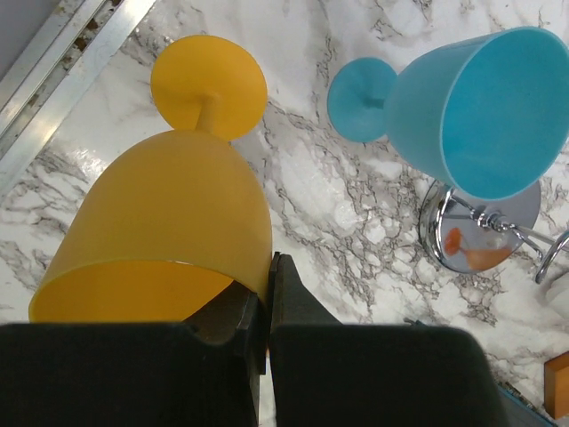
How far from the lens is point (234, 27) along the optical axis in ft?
0.909

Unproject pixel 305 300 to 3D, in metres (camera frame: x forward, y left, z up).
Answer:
(0.092, -0.005, -0.022)

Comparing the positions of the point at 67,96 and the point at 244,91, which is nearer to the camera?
the point at 244,91

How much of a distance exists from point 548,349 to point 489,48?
1.774ft

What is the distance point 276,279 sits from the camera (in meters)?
0.110

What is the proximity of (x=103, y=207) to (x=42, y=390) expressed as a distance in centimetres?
8.7

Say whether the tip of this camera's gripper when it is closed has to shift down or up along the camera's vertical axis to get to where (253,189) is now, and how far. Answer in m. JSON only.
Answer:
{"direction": "up", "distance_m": 0.030}

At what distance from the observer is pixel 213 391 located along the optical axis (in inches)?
2.04

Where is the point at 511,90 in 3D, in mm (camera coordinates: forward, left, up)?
(204, -133, 75)

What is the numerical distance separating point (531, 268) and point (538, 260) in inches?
0.54

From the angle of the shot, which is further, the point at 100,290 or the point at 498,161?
the point at 498,161

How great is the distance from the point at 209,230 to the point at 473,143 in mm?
204

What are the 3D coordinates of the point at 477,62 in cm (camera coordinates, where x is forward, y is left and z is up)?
(20.6, -11.4, 9.3)

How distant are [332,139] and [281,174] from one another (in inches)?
2.33

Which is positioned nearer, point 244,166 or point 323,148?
point 244,166

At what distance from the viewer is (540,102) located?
0.629 feet

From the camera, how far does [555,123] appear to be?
18.8cm

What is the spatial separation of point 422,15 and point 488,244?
252mm

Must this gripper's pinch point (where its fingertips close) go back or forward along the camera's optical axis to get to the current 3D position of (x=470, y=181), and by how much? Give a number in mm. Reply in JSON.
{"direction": "forward", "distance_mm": 59}

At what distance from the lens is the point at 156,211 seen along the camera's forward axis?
0.340 ft

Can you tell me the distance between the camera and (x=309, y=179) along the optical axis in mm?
339

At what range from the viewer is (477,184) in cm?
20.3

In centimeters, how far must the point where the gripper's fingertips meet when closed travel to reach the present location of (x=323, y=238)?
22.2

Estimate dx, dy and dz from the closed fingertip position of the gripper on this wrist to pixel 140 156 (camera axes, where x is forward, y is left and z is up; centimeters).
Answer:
(-2.4, 4.6, 4.1)

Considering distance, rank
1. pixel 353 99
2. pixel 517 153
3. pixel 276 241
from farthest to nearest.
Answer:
pixel 276 241
pixel 353 99
pixel 517 153

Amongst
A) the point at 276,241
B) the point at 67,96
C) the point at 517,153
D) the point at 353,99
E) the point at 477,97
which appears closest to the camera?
the point at 517,153

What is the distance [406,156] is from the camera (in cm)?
21.4
